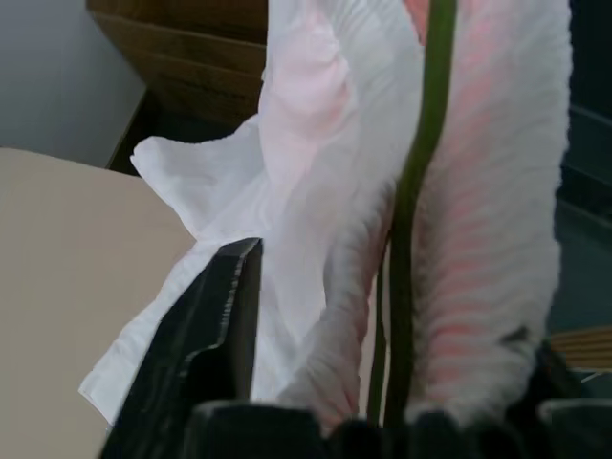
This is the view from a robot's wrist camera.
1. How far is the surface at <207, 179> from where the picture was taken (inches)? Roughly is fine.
Looking through the camera, the surface at <207, 179> is about 11 in away.
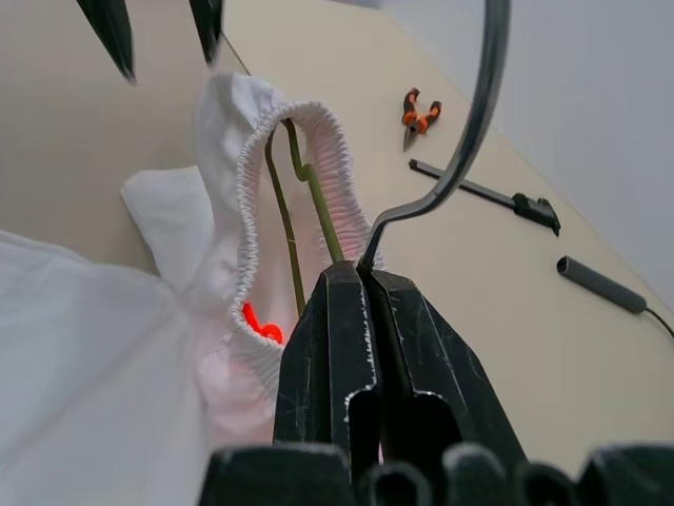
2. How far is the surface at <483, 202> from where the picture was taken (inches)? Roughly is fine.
Looking through the camera, the surface at <483, 202> is about 21 in away.
